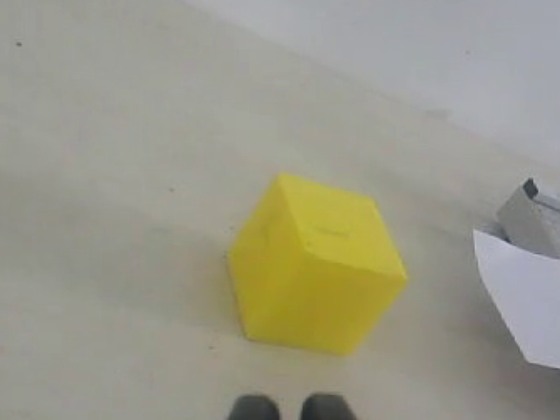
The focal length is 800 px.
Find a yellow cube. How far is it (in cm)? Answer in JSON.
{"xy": [315, 268], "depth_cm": 36.7}
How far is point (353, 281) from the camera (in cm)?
37.9
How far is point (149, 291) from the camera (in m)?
0.387
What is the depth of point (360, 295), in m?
0.387
